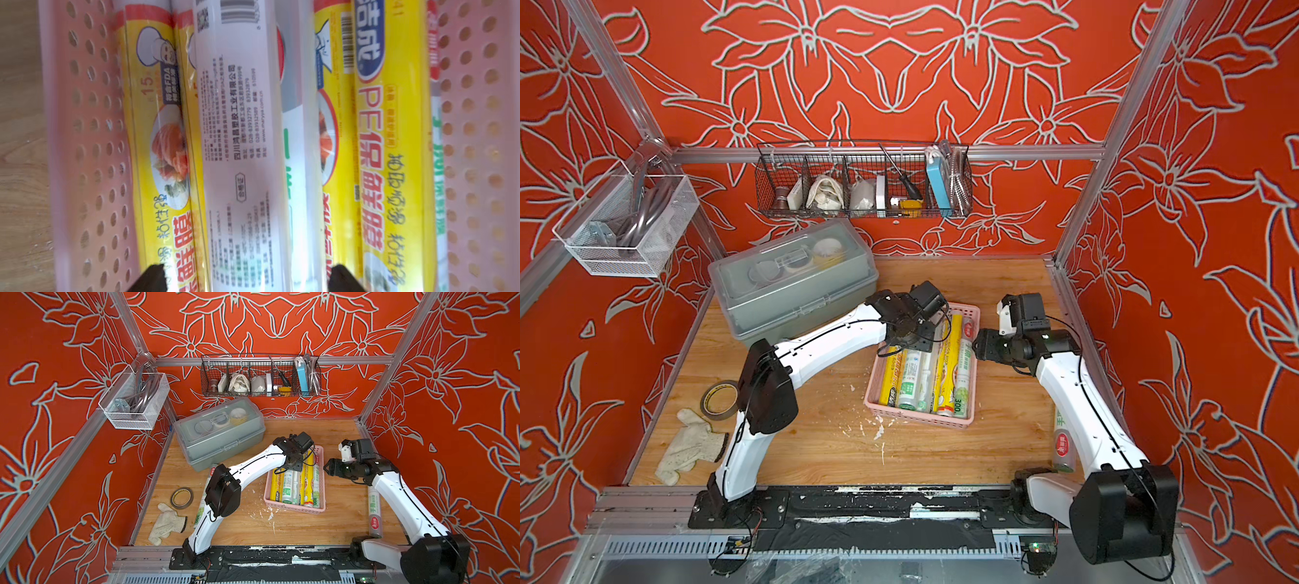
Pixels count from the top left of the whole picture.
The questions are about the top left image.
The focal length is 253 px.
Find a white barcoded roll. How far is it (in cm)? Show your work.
Position in the image: (238, 111)
Endpoints: (201, 149), (282, 144)
Size in the image = √((282 - 201)² + (149 - 144)²) = 81 px
True size ≈ 4.3 cm
Depth = focal length · true size / size in the image = 253 · 4.3 / 81 = 13.4 cm
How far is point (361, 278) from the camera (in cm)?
17.4
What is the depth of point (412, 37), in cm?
13.5
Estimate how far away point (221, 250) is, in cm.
13.0
